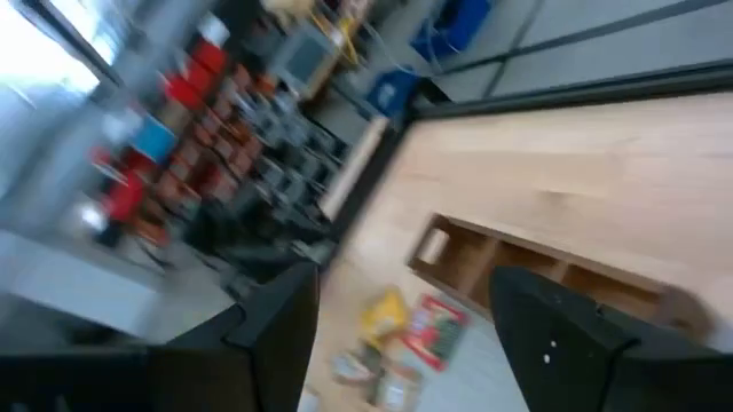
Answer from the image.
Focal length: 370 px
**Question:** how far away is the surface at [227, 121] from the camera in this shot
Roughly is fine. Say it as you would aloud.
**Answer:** Seven feet

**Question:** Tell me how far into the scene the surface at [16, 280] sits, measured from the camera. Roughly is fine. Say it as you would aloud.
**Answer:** Fourteen feet

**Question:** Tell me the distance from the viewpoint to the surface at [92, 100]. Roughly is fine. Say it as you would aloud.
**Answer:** Thirteen feet

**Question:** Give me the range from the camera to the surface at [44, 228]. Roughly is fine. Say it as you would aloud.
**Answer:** Fourteen feet

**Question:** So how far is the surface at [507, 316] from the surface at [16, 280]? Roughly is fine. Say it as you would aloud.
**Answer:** Nineteen feet

